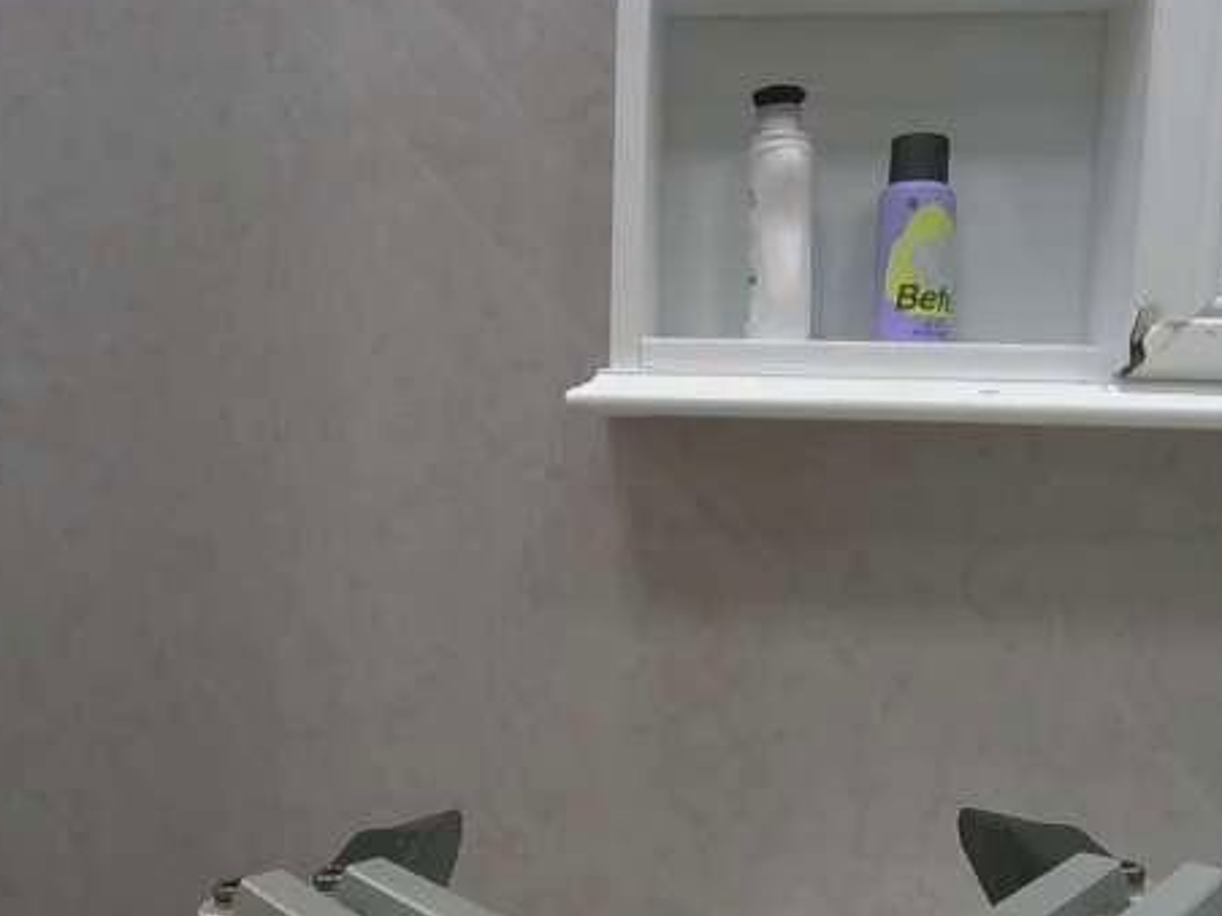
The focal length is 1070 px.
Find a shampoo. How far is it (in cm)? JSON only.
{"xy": [917, 239], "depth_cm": 60.2}
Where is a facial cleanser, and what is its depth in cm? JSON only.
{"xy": [781, 218], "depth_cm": 61.4}
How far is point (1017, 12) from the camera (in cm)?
63.6
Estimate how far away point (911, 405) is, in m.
0.55
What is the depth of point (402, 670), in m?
0.74
